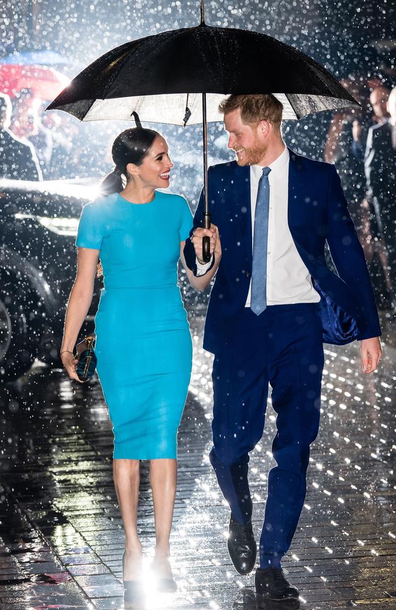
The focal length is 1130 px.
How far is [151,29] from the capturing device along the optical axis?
2105 cm

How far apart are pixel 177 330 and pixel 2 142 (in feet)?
59.2

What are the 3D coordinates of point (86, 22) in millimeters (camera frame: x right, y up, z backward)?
(-2122, 5378, -21500)

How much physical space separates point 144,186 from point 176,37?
2.11 feet

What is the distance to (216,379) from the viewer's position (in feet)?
15.8

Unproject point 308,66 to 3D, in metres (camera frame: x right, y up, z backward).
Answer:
(0.45, 0.97, -4.56)

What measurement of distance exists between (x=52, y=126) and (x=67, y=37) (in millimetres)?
1724

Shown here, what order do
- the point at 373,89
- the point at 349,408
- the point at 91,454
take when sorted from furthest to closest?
1. the point at 373,89
2. the point at 349,408
3. the point at 91,454

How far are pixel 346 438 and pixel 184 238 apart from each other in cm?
330

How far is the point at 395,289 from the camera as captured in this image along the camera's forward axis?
16.8 meters

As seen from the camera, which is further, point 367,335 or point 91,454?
point 91,454

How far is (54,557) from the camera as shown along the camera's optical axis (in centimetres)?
508

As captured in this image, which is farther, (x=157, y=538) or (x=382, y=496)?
(x=382, y=496)

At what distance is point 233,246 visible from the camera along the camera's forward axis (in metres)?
4.69

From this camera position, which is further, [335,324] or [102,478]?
[102,478]

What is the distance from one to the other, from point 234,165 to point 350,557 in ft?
5.91

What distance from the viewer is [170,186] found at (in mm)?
20453

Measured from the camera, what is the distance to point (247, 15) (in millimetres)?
20625

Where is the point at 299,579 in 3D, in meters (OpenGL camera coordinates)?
(0.42, -1.14, -4.70)

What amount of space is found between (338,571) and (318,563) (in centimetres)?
14

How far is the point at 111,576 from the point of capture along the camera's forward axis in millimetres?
4797

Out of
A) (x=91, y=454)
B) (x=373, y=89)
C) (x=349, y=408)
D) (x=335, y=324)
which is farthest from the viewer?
(x=373, y=89)

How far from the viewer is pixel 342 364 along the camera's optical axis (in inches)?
459
